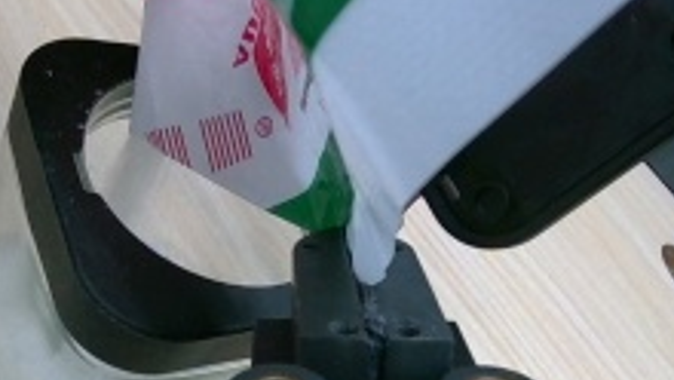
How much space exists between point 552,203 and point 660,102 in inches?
1.06

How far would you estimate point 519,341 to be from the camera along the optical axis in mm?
303

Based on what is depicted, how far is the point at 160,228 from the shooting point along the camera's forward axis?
0.746 feet

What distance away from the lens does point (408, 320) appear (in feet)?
0.283

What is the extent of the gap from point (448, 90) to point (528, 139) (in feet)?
0.227

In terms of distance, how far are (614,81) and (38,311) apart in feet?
0.394

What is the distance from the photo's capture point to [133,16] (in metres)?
0.294

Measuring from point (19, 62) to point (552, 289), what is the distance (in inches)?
10.58

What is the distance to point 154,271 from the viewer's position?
0.115m

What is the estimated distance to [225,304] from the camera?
119 millimetres

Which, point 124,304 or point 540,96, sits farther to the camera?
point 540,96

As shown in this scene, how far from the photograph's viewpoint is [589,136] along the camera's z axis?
0.443 feet

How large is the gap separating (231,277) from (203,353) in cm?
11.4

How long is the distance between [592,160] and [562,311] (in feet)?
0.735

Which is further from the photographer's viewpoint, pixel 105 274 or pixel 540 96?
pixel 540 96

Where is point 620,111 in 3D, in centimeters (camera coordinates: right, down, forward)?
(5.3, -1.4, 13.1)

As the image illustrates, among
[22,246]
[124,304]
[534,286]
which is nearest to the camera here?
[124,304]

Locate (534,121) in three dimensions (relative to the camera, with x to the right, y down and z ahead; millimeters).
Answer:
(41, -14, 144)

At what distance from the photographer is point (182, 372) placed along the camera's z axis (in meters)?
0.121

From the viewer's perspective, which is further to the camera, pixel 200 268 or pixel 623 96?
pixel 200 268

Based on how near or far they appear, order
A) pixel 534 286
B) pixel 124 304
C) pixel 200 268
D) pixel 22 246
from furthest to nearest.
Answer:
pixel 534 286
pixel 200 268
pixel 22 246
pixel 124 304

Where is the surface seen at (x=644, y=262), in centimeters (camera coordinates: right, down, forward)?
(19.1, 4.6, 42.7)

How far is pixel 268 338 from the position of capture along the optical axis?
0.097 m
